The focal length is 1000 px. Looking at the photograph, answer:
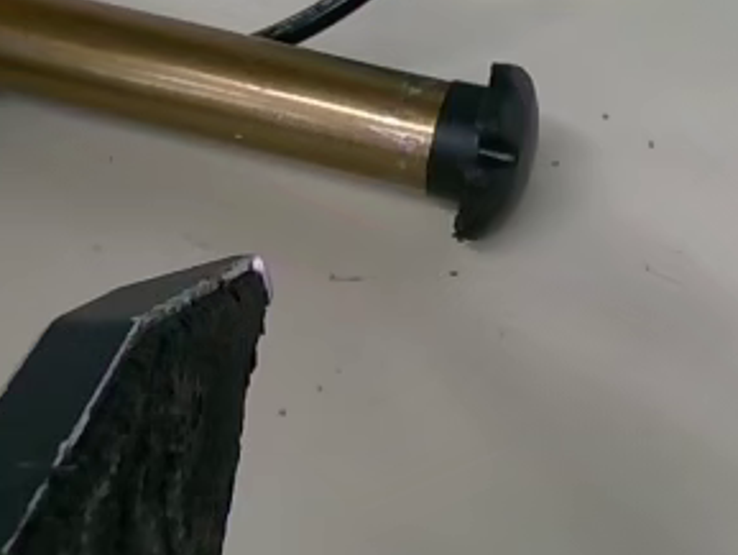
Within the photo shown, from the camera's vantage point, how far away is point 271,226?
10.41 inches

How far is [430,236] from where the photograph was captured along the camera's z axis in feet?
0.848

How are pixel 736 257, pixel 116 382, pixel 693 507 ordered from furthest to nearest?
1. pixel 736 257
2. pixel 693 507
3. pixel 116 382

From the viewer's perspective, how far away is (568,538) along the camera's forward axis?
0.201 meters

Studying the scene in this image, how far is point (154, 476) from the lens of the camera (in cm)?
7.7

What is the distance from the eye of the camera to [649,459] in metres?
0.210

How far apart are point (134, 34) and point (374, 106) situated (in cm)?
6.5

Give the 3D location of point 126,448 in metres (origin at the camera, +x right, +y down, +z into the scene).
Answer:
(-0.017, 0.012, 0.073)

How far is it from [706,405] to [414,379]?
0.066 m

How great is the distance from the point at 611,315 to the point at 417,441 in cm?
5.7

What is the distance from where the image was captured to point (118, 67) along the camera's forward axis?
0.258 m

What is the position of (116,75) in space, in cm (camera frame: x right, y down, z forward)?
(-6.2, -5.1, 25.9)

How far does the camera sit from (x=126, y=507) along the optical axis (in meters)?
0.073

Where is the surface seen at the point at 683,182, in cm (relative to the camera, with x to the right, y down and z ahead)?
(8.5, -2.6, 26.3)

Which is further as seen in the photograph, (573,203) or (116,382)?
(573,203)

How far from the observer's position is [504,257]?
0.252 meters

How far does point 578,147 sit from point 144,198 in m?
0.118

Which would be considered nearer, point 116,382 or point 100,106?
point 116,382

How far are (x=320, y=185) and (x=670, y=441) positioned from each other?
115 millimetres

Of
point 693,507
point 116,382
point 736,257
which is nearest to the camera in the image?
point 116,382

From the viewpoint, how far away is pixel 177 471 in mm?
82

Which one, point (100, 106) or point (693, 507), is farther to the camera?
point (100, 106)

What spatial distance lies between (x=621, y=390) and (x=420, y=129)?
0.079 m
